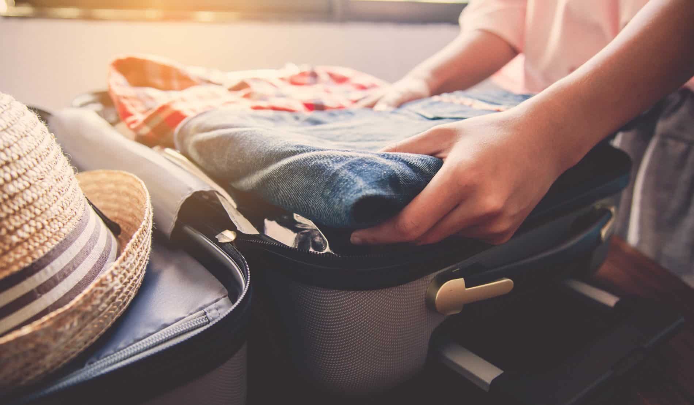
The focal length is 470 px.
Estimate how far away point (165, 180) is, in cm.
41.7
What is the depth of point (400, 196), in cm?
32.6
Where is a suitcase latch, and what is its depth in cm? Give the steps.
Position in the image: (462, 294)
Edges: (427, 299), (513, 286)
Span in the image = √((513 - 427)² + (299 - 286)²) = 87 px
True span ≈ 7.3 cm
Distance = focal length × true span / span in the image = 470 × 7.3 / 87 = 39.4 cm
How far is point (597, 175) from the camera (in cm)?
49.7
